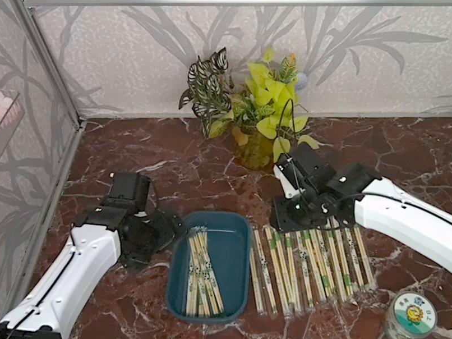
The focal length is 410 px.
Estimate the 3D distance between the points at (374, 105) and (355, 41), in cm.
24.6
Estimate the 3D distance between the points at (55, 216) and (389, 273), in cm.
81.1
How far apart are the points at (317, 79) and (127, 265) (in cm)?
71.6
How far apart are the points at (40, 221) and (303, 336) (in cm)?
71.7
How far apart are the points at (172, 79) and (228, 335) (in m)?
0.69
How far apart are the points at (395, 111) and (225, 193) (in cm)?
59.4
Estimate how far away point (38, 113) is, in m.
1.08
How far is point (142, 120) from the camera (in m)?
1.26
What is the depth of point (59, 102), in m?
1.17
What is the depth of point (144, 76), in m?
1.16
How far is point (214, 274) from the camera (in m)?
0.91
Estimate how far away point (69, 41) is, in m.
1.06
